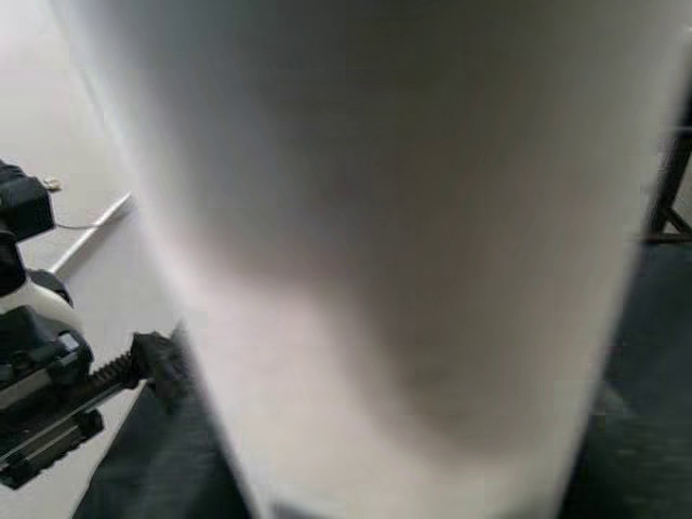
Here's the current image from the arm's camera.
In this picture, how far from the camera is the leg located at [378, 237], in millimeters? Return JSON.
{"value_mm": 46}
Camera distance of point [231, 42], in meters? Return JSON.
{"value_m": 0.040}
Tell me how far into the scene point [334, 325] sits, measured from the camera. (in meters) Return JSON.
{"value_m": 0.051}
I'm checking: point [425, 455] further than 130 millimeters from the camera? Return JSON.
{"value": false}
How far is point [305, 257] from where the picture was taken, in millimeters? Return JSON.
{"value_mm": 48}
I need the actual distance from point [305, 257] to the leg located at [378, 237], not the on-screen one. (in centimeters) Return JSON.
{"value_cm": 0.8}
